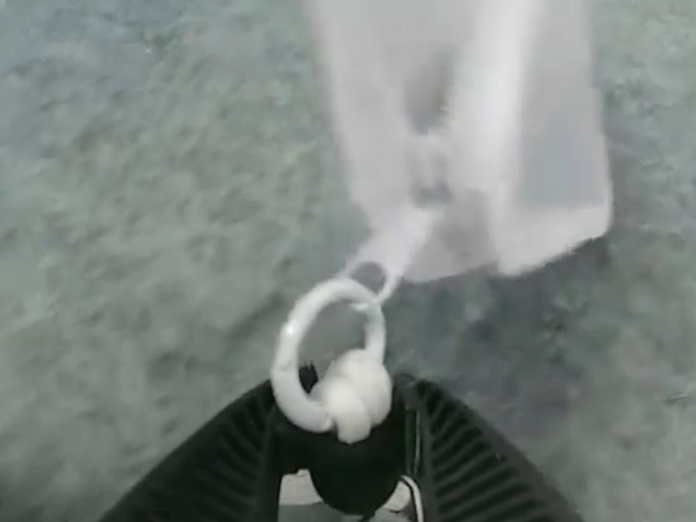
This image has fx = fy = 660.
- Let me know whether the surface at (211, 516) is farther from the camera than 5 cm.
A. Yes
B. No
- A
